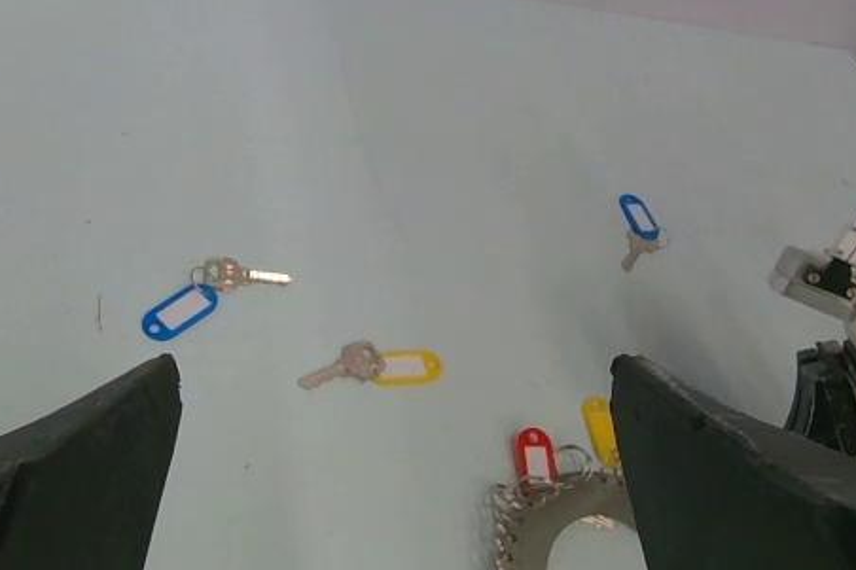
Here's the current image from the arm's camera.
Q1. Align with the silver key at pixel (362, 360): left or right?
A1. Left for the silver key at pixel (362, 360).

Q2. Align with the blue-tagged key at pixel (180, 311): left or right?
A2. Left for the blue-tagged key at pixel (180, 311).

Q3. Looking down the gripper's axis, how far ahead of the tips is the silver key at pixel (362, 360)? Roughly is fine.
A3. About 17 centimetres.

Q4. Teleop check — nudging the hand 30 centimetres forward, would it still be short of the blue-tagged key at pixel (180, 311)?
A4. no

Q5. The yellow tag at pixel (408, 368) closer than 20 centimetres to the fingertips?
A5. no

